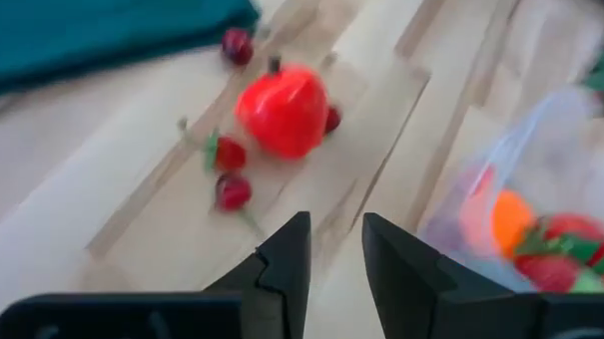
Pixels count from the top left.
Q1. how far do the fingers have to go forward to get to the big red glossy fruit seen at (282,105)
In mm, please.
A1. 93 millimetres.

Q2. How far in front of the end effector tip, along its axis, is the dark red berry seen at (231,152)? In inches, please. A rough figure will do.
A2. 4 inches.

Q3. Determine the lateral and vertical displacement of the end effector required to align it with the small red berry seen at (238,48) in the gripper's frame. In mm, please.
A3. Left: 61 millimetres / up: 58 millimetres.

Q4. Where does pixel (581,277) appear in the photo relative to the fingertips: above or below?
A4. Below.

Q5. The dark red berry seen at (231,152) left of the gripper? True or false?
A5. True.

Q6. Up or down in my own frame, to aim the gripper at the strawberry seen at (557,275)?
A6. Down.

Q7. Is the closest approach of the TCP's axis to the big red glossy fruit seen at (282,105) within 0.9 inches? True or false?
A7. False.

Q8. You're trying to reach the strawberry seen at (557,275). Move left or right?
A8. Right.

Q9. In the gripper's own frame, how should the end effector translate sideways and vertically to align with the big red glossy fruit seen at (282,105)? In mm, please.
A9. Left: 26 millimetres / up: 26 millimetres.

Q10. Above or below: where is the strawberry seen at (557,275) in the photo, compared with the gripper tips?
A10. Below.

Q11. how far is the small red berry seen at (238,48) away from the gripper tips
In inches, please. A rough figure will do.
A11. 7 inches.

